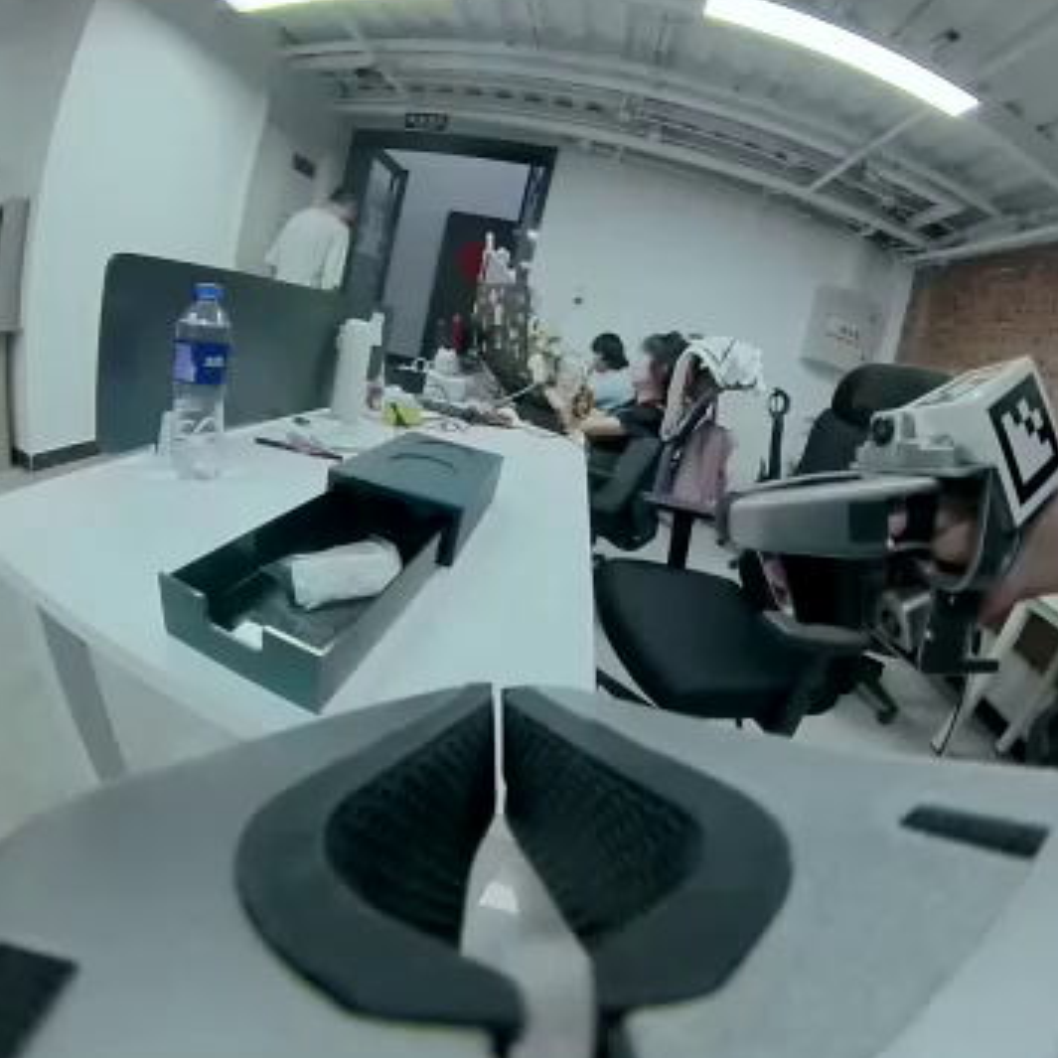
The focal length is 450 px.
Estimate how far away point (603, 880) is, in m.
0.068
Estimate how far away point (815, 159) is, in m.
2.439
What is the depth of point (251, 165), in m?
2.556
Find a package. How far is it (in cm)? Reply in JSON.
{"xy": [344, 570], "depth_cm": 35.0}
